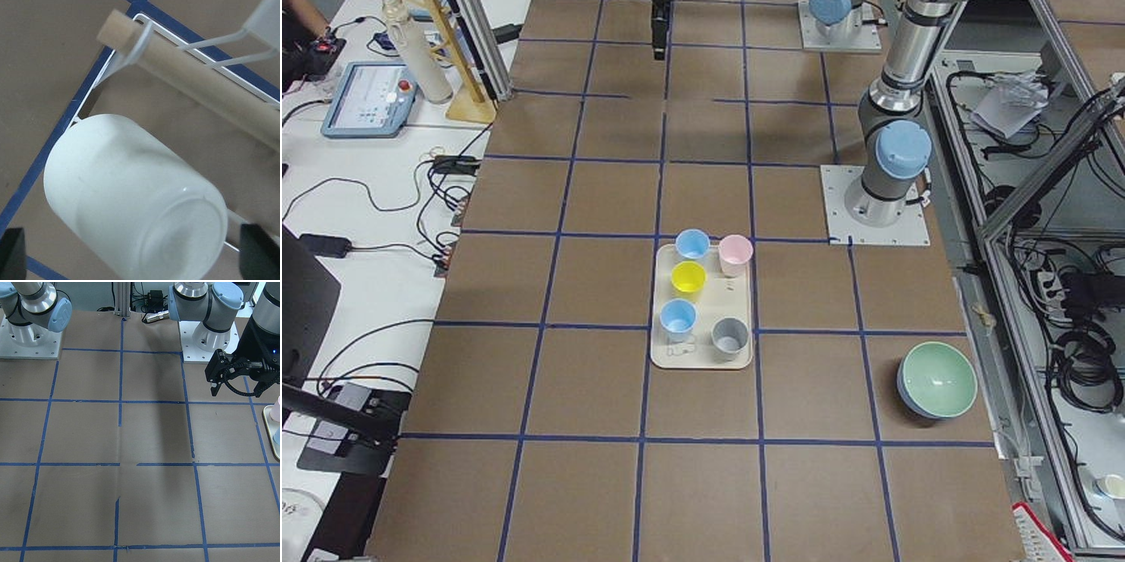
### Which way should you move, and how far in each direction, so you point directly at the wooden rod at [224, 99]? Use a full sentence.
Relative to where the gripper currently aims, the wooden rod at [224, 99] lies 3.5 centimeters to the right and 6.3 centimeters up.

